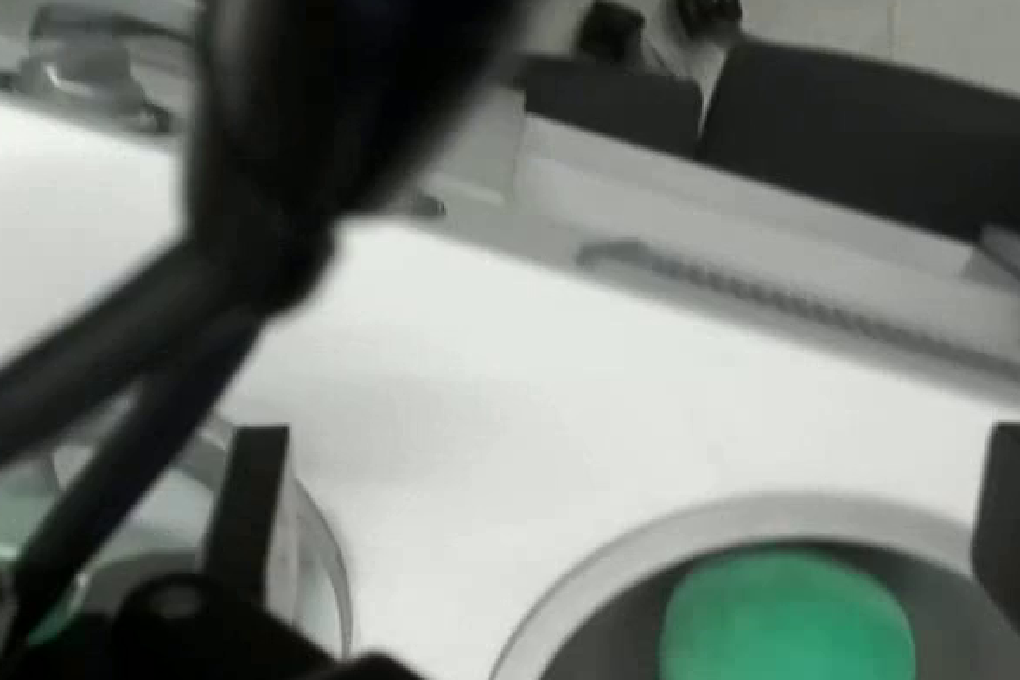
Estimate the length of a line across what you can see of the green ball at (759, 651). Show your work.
Actual span ~ 6.5 cm
Opposite edges: (659, 651), (913, 651)
Apparent span = 913 - 659 = 254 px
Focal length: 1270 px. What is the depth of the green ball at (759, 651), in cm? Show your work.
Depth = focal length * actual span / apparent span = 1270 * 6.5 / 254 = 32.5 cm
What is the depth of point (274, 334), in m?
0.308
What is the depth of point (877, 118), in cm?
69.3
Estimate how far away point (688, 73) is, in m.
1.146
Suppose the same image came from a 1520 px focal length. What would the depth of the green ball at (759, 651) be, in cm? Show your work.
Depth = focal length * actual span / apparent span = 1520 * 6.5 / 254 = 38.9 cm
